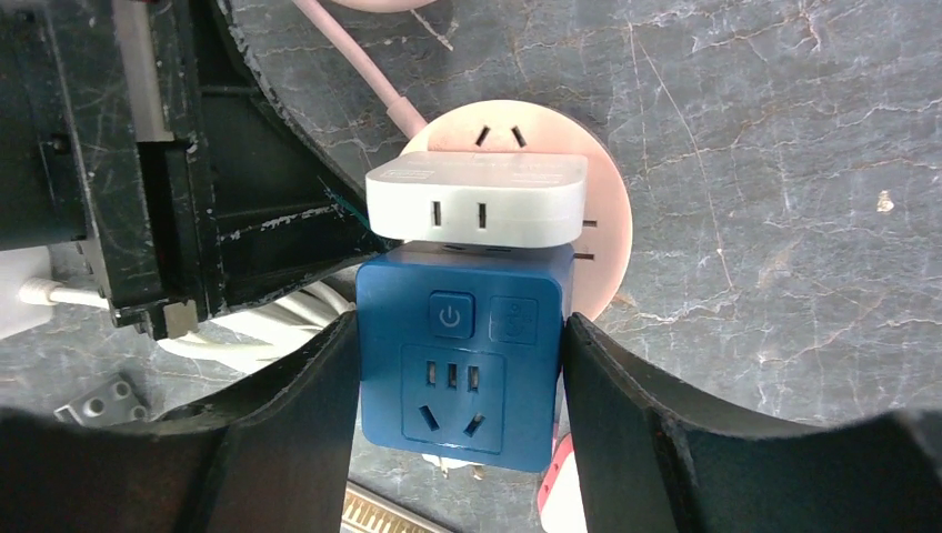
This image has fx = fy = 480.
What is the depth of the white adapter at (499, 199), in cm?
13.2
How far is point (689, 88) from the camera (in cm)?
20.3
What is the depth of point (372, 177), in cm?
13.5
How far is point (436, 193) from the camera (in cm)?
12.8
